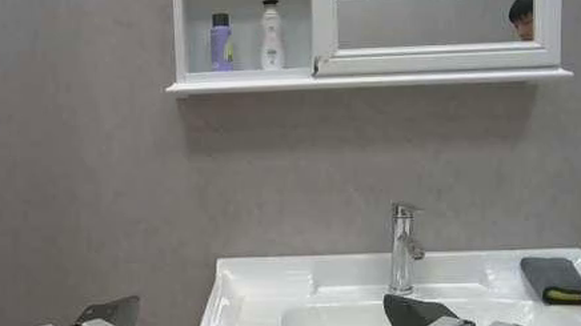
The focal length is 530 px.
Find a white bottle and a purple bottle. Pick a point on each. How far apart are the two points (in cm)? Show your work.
White bottle: at (273, 48), depth ≈ 104.0 cm
Purple bottle: at (220, 35), depth ≈ 102.8 cm
Gap in the image plane ≈ 10.8 cm
Depth gap = 104.0 - 102.8 = 1.2 cm
Total distance = √(gap in the image plane² + depth gap²) = √(10.8² + 1.2²) = 10.9 cm
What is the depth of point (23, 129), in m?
1.138
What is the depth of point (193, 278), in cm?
115.7
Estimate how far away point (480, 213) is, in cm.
111.8
